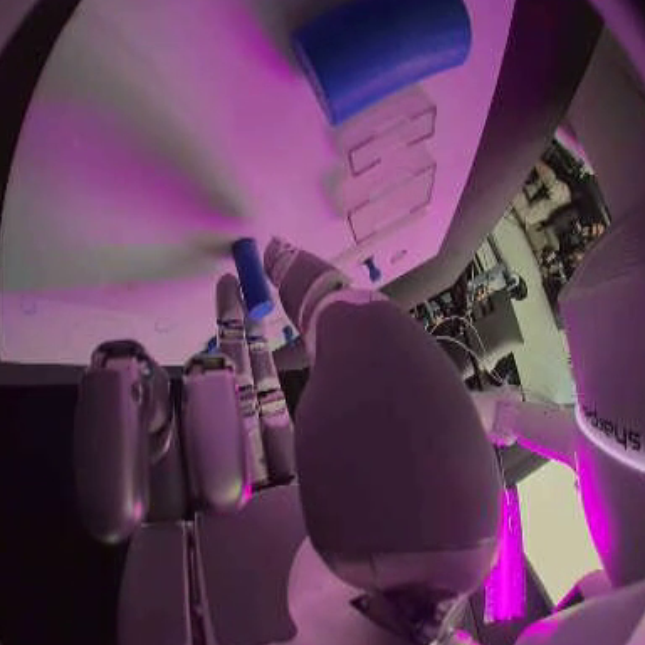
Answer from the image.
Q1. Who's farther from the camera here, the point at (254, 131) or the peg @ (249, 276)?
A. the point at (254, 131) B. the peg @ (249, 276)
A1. B.

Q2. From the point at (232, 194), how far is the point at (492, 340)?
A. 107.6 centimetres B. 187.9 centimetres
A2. B.

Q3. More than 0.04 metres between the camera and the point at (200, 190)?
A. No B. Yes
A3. B.

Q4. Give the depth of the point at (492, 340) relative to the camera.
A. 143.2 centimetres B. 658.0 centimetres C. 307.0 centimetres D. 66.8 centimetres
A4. A.

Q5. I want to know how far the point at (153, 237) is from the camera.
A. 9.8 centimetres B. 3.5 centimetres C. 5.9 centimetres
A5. A.

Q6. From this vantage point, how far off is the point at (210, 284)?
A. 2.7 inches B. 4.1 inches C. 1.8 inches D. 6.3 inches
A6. D.

